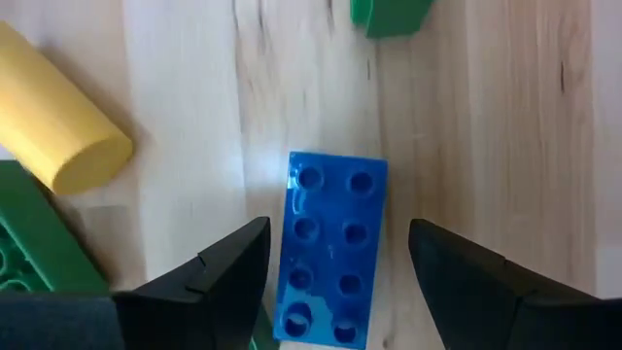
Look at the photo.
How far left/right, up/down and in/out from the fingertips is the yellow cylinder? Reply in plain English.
To bring the fingertips to the yellow cylinder, the gripper must move 0.089 meters left, 0.031 meters up and 0.001 meters back.
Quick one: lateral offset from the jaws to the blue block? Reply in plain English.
The arm's lateral step to align the jaws with the blue block is 0.005 meters left.
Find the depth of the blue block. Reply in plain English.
The distance from the camera to the blue block is 0.100 meters.
